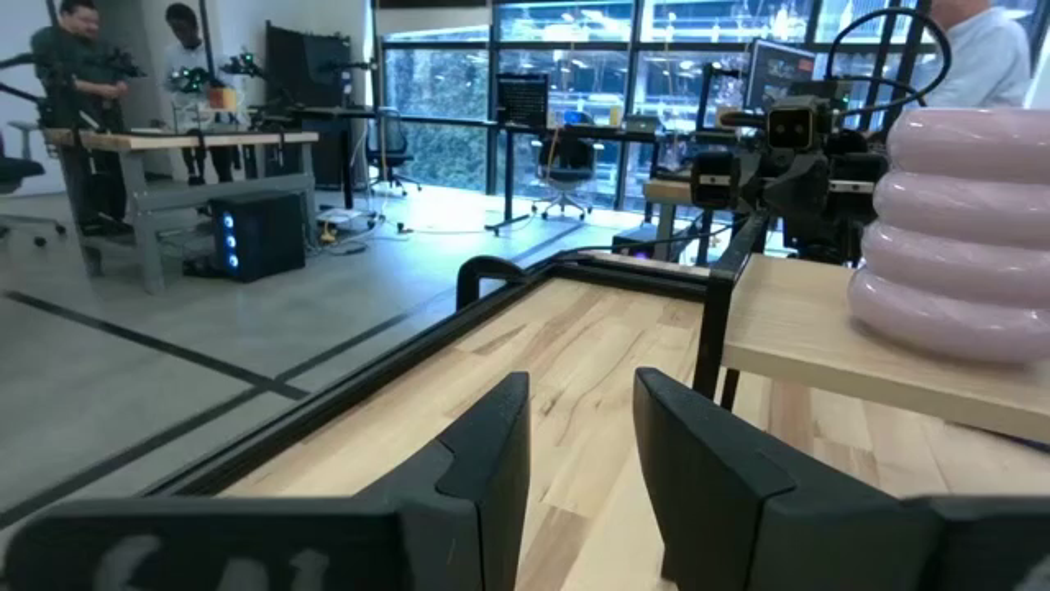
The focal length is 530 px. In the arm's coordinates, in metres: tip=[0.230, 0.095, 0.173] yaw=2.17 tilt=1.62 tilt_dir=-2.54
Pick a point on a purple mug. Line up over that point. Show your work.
Purple mug: at (968, 230)
Where the gripper would land: below the picture
Offset right in the picture: about 0.169 m
Offset up in the picture: about 0.117 m
Picture right, in the arm's axes = (cos(yaw), sin(yaw)) = (cos(2.17), sin(2.17)) = (-0.564, 0.826)
Picture up, in the arm's axes = (-sin(yaw), cos(yaw)) = (-0.826, -0.564)
Move = offset right * picture right + offset up * picture up = 0.169 * (-0.564, 0.826) + 0.117 * (-0.826, -0.564) = (-0.192, 0.074) m
New position = tip + move = (0.230, 0.095) + (-0.192, 0.074) = (0.038, 0.169) m
Distance to move = sqrt((-0.192)^2 + 0.074^2) = 0.206 m
Lined up to begin with (within 0.02 m)? 0.206 >= 0.02, so no
